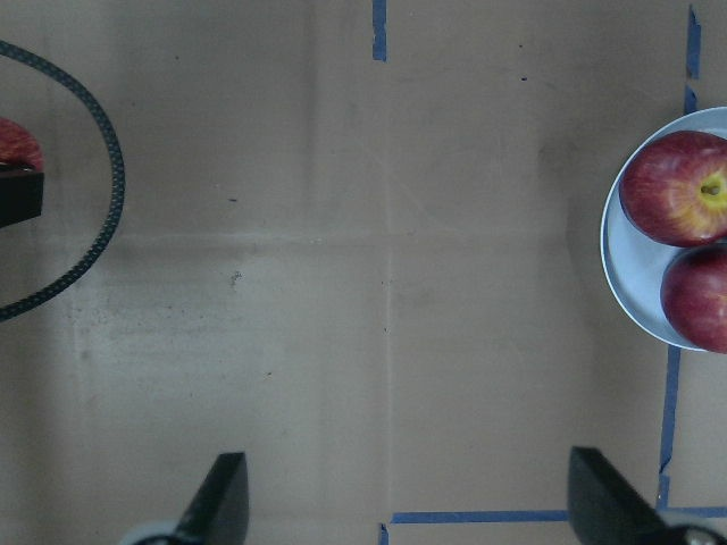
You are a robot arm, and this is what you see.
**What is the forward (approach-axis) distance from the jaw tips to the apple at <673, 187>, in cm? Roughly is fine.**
Something like 19 cm.

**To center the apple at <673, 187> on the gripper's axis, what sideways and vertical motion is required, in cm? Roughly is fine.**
The gripper should go 19 cm to the right and 10 cm up.

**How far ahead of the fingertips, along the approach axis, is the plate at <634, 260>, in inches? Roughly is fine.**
Approximately 10 in.

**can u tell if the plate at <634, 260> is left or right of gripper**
Hmm, right.

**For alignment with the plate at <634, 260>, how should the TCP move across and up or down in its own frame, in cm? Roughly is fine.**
Aligning the claw with the plate at <634, 260> in the gripper frame takes 19 cm to the right and 4 cm up.

